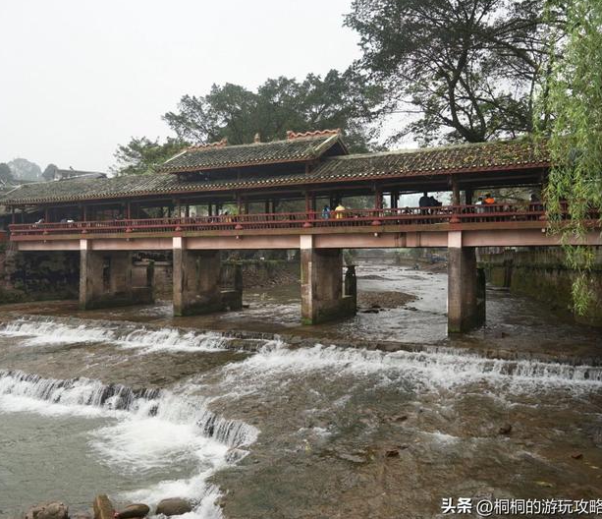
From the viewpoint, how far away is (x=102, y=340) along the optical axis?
68.6ft

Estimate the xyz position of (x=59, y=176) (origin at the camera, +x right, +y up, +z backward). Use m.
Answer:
(-37.08, 12.75, -68.63)

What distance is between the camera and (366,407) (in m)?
11.6

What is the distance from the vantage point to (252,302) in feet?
106

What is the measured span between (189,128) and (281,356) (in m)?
38.8

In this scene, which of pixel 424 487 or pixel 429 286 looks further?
pixel 429 286

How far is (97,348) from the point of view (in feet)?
62.8

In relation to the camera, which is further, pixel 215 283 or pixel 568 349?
pixel 215 283

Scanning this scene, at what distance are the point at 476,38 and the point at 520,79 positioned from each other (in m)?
4.87

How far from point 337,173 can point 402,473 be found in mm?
14778

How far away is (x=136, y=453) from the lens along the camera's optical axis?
1018 centimetres

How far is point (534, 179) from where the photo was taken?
63.1 ft

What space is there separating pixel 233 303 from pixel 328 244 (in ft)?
32.0

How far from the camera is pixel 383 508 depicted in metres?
7.12

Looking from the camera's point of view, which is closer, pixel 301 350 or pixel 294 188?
pixel 301 350

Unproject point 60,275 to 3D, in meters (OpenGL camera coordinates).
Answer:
(-17.98, -1.21, -33.44)

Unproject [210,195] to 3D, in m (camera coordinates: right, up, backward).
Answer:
(-5.12, 3.65, -25.26)

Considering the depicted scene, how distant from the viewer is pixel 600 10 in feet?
25.5

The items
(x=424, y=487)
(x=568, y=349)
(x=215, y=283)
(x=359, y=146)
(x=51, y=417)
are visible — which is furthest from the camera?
(x=359, y=146)

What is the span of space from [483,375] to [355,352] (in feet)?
14.6

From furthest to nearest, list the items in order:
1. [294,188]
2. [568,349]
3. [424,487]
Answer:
[294,188] → [568,349] → [424,487]

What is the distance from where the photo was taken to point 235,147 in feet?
87.6

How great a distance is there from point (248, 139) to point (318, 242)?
1080 inches
